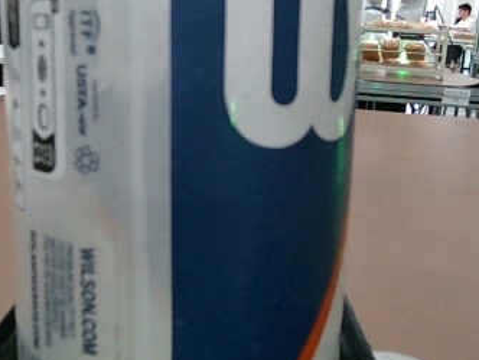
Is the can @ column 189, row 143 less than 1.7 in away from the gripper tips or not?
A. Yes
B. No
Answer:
B
